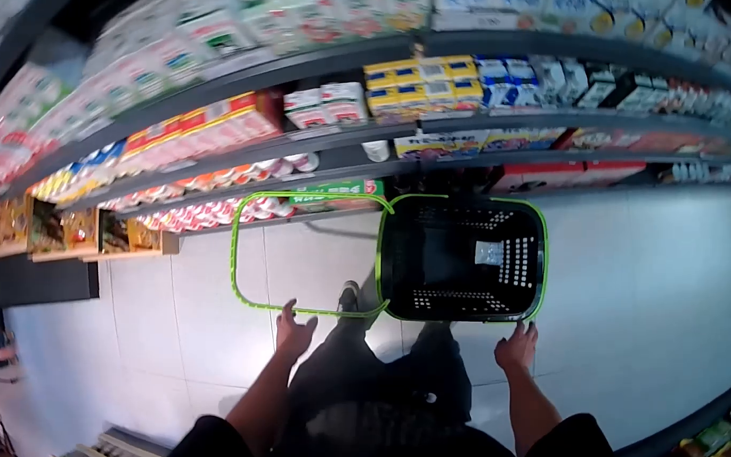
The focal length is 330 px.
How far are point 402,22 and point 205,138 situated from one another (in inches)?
18.03

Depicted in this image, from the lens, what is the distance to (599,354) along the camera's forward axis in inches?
44.69

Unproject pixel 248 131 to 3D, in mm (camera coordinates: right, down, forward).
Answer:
(-225, -193, 595)

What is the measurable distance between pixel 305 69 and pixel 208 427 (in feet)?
1.582

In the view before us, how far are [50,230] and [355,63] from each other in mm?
1329

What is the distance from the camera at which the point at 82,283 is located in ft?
4.615

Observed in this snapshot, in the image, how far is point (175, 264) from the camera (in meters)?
1.481

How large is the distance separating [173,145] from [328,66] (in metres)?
0.387

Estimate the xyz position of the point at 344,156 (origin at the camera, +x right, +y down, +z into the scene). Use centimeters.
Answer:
(-6.0, -21.1, 95.5)

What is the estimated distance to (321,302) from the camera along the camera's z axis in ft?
4.414

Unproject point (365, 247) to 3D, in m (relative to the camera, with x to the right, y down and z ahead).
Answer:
(0.000, 0.077, 1.350)

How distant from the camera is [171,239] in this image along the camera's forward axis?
55.17 inches

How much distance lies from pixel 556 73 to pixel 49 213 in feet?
5.274

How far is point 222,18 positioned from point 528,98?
20.78 inches

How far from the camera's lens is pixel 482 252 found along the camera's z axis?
109.5 cm

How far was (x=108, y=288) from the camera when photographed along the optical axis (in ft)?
4.861

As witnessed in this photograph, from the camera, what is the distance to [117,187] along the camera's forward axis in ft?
2.426

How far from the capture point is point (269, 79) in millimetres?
426
